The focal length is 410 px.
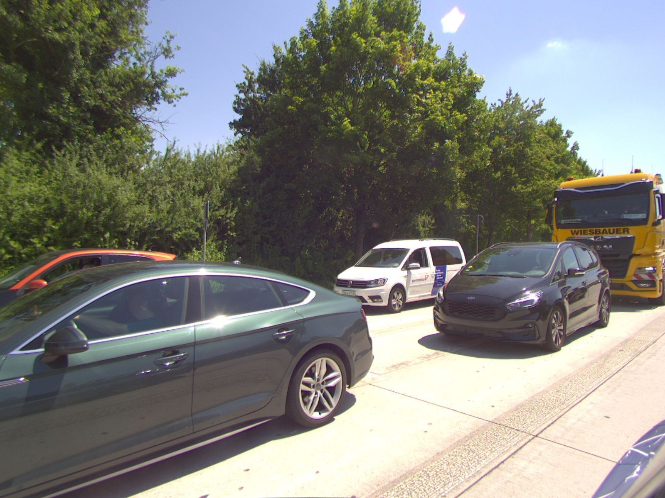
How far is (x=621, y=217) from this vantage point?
11.4m

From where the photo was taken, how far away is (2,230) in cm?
974

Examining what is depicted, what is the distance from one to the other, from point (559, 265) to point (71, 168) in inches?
465

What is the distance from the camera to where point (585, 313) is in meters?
8.63

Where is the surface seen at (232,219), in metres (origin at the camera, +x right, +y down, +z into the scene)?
(-3.65, -1.04, 14.95)

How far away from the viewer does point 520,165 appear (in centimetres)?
2573

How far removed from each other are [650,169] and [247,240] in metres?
12.5

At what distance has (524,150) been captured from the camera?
25460mm

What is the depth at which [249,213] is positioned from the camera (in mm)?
15796

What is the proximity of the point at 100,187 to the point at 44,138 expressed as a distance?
425 centimetres

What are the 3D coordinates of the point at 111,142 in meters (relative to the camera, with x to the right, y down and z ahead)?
(-7.26, -3.35, 13.16)

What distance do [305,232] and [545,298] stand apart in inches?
473

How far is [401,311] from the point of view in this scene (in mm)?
10129

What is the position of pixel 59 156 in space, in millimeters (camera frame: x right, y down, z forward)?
(-8455, -2766, 12307)

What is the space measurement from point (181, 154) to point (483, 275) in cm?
1147

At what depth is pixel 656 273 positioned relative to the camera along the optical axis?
35.9ft

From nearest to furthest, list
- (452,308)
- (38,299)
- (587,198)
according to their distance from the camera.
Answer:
(38,299)
(452,308)
(587,198)

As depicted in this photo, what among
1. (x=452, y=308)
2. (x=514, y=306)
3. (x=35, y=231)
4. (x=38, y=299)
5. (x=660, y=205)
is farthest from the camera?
(x=660, y=205)

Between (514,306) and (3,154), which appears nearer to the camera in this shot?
(514,306)

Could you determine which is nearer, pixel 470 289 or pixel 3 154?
pixel 470 289

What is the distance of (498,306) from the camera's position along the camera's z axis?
614 centimetres

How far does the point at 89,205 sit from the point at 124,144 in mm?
3174

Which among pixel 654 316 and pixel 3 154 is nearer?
pixel 654 316
